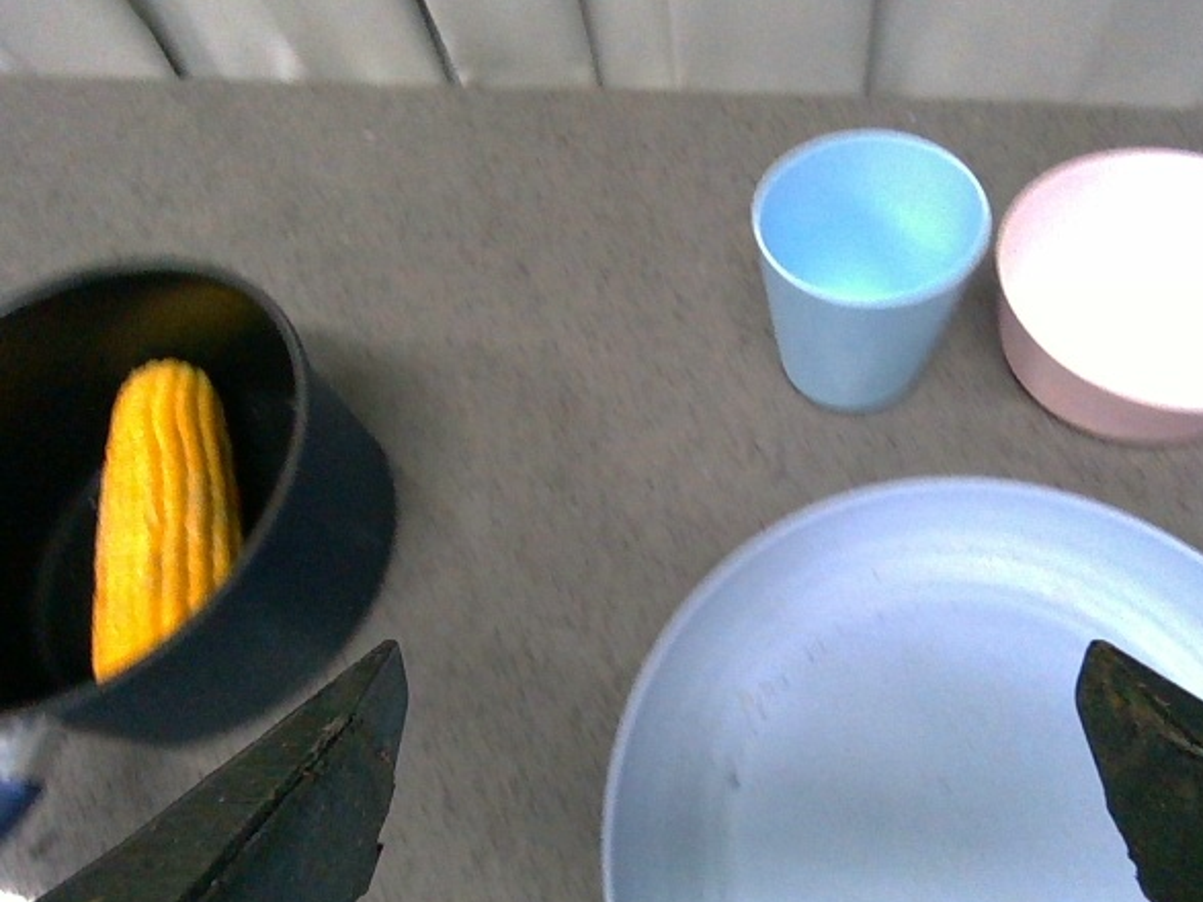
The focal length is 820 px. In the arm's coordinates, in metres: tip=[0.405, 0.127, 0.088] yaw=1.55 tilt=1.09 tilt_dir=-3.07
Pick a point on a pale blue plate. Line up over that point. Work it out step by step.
Pale blue plate: at (853, 775)
Going straight down, the gripper lands at: (771, 856)
Offset right in the image ≈ 0.028 m
Offset up in the image ≈ 0.023 m
Image right, in the arm's axes = (cos(yaw), sin(yaw)) = (cos(1.55), sin(1.55)) = (0.021, 1.000)
Image up, in the arm's axes = (-sin(yaw), cos(yaw)) = (-1.000, 0.021)
Move = offset right × image right + offset up × image up = 0.028 × (0.021, 1.000) + 0.023 × (-1.000, 0.021) = (-0.022, 0.028) m
Target = tip + move = (0.405, 0.127) + (-0.022, 0.028) = (0.383, 0.155) m
Length of the move = √((-0.022)² + 0.028²) = 0.036 m
Lined up to begin with (within 0.02 m)? 0.036 ≥ 0.02, so no
